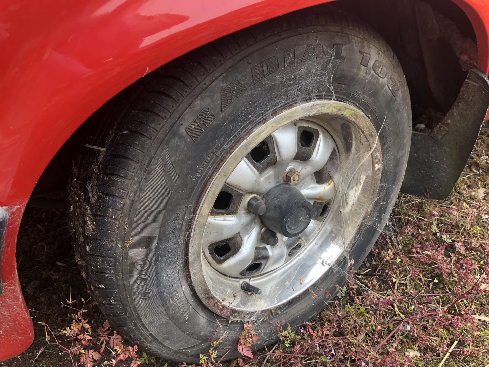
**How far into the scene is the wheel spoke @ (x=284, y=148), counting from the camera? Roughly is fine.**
Maybe 692mm.

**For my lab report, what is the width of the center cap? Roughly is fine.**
Approximately 73mm.

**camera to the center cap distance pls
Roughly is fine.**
Somewhere near 719mm.

